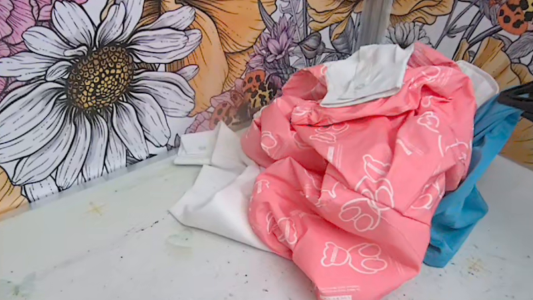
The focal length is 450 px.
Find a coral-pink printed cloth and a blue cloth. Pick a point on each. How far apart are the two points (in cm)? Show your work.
Coral-pink printed cloth: at (360, 166), depth ≈ 46.5 cm
Blue cloth: at (462, 207), depth ≈ 53.5 cm
Difference in the image plane ≈ 14.7 cm
Depth difference = 53.5 - 46.5 = 7.0 cm
Total distance = sqrt(difference in the image plane^2 + depth difference^2) = sqrt(14.7^2 + 7.0^2) = 16.3 cm
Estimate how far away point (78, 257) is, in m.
0.546
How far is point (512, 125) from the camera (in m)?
0.511
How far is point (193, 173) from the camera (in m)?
0.681
